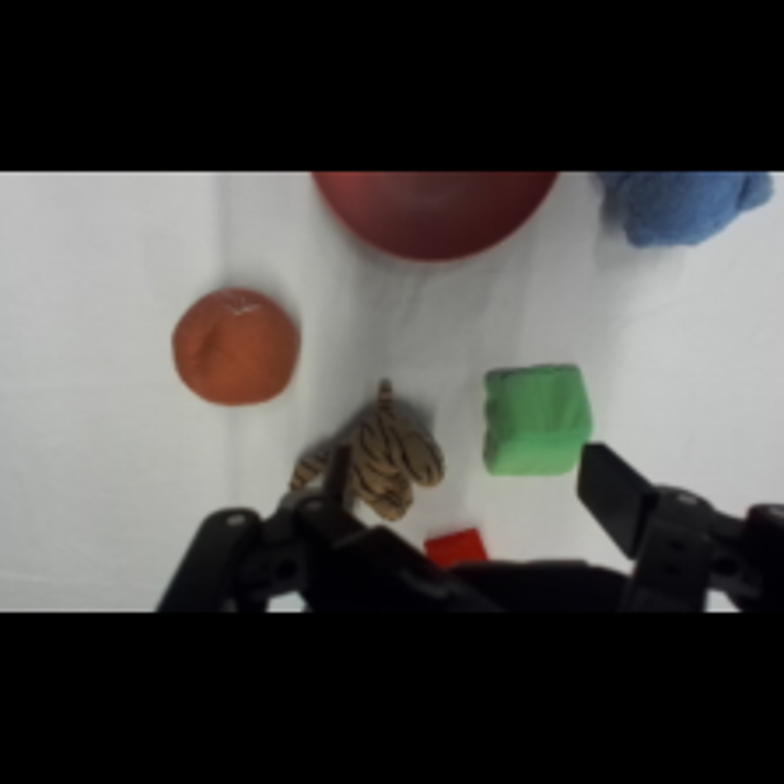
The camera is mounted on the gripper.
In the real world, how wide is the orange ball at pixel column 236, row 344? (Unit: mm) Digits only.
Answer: 92
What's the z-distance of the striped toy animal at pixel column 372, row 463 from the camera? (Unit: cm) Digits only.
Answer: 34.8
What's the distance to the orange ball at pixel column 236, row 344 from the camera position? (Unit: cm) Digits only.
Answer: 30.7
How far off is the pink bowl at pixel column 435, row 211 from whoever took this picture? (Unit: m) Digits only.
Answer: 0.337
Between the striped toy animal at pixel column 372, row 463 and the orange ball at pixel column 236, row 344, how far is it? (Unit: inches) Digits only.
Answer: 5.5
